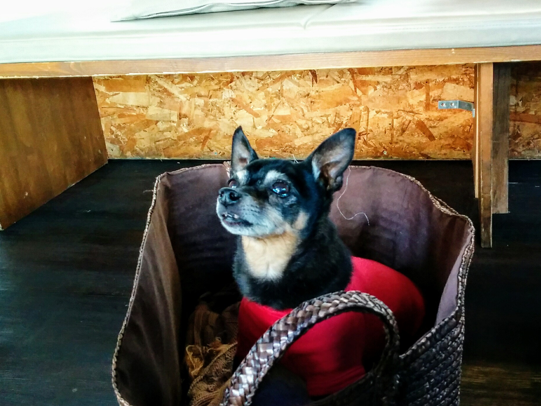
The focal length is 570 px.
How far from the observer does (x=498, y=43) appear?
1.34m

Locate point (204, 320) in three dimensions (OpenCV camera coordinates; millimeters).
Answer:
(-155, 279, 1345)

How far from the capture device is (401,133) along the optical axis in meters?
2.32

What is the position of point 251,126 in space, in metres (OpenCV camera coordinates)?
(-0.08, -0.33, 2.45)

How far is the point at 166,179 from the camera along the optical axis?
1284 millimetres

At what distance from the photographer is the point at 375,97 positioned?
2.30 m

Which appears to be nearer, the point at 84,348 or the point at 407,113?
the point at 84,348

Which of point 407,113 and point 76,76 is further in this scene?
point 407,113

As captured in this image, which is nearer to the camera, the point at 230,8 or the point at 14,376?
the point at 14,376

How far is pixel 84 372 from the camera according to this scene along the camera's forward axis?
127 centimetres

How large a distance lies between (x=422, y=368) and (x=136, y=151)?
2169mm

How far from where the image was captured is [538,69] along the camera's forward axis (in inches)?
83.4

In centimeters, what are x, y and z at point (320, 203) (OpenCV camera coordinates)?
(9, 0, 104)

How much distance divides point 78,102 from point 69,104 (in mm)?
64

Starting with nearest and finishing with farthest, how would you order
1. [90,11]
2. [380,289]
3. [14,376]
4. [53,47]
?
[380,289] < [14,376] < [53,47] < [90,11]

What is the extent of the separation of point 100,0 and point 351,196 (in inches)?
61.0

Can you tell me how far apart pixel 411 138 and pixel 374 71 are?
0.31m

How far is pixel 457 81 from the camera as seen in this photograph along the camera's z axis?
7.21 feet

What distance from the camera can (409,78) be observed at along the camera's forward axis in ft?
7.34

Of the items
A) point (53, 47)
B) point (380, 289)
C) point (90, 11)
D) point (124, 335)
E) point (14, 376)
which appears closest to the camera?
point (124, 335)

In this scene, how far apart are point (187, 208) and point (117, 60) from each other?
557 millimetres

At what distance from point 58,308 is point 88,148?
115 cm

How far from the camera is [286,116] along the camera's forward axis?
239 cm
